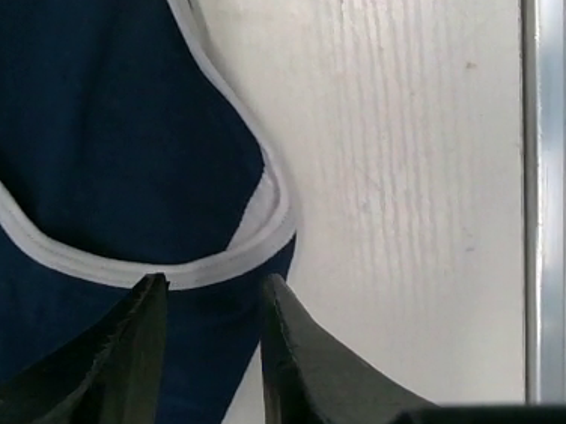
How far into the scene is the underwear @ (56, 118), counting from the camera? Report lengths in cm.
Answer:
17.5 cm
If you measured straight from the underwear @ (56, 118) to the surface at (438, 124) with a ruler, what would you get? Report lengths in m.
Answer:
0.118 m
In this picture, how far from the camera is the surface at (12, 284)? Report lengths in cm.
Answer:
18.8 cm
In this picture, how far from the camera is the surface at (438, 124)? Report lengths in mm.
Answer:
183 mm
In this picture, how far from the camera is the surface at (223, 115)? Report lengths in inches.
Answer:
7.0 in
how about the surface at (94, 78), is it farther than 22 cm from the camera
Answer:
no
